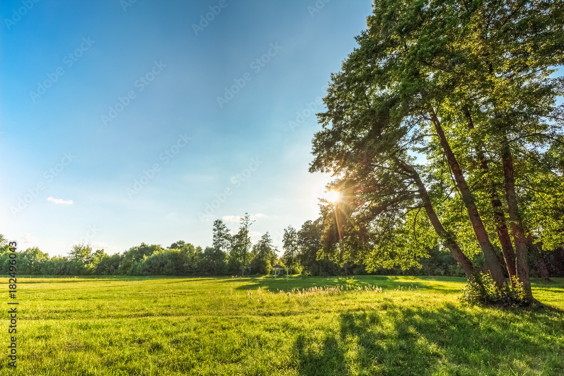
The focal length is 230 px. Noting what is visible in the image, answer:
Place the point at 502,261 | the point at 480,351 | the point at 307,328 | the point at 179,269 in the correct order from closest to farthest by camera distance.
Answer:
the point at 480,351 → the point at 307,328 → the point at 502,261 → the point at 179,269

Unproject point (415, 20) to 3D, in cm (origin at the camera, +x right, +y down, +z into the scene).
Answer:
(518, -649, 906)

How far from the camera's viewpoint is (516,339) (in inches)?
257

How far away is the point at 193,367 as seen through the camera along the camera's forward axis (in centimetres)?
531

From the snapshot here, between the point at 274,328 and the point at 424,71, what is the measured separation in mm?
11088

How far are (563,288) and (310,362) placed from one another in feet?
104

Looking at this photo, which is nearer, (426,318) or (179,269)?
(426,318)

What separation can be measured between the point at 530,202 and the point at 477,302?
6.03 metres

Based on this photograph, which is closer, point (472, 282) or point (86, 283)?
point (472, 282)

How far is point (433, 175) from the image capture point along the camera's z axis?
14.1m

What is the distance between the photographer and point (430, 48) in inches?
318

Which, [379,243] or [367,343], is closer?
[367,343]

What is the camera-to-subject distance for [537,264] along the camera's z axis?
32.7m

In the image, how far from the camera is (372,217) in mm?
13641

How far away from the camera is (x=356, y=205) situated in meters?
13.3

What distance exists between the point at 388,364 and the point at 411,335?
2.52 metres

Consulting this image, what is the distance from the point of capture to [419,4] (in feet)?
27.9

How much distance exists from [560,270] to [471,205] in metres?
41.7

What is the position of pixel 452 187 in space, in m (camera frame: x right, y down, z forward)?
(9.85, -0.05, 13.52)

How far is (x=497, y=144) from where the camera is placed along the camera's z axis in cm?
869

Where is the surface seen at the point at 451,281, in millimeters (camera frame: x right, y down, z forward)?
(24742, 13627, 34094)

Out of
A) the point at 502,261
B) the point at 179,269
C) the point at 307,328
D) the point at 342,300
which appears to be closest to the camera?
the point at 307,328

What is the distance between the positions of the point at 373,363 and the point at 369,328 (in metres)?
2.73
